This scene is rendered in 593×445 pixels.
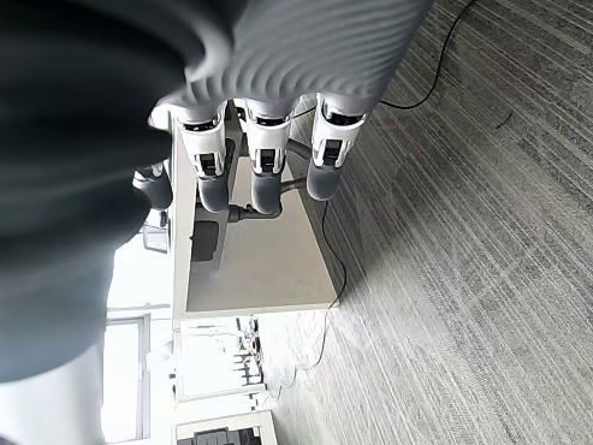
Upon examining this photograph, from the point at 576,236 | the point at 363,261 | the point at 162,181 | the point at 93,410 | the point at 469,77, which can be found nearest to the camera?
the point at 93,410

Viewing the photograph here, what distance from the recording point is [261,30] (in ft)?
0.242

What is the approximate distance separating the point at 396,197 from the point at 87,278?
108.9 centimetres

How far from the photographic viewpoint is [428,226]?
977mm

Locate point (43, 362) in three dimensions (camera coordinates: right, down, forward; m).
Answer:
(-0.042, 0.023, 0.058)

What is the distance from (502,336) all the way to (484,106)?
466 mm

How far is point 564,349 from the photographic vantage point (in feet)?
2.271

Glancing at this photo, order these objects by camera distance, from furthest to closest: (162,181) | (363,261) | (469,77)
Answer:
(363,261) → (469,77) → (162,181)

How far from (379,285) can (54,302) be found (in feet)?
3.777

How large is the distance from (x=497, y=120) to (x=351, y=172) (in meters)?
0.546

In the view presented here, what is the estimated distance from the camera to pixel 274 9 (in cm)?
7.0

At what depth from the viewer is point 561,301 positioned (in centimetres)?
70.3

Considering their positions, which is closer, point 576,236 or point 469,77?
point 576,236

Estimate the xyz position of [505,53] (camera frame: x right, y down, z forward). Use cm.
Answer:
(40.2, -32.7, 81.4)

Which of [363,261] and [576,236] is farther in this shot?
[363,261]

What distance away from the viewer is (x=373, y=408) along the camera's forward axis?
3.855ft

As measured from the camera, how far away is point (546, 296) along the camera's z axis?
72.4 centimetres

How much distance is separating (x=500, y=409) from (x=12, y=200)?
3.072ft

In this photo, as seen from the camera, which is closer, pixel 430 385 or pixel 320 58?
pixel 320 58

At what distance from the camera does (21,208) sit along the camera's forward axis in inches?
1.91

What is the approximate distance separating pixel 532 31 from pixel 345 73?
0.849 meters

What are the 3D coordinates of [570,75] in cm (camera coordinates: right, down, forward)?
(45.6, -24.6, 71.2)

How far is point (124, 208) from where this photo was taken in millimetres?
63
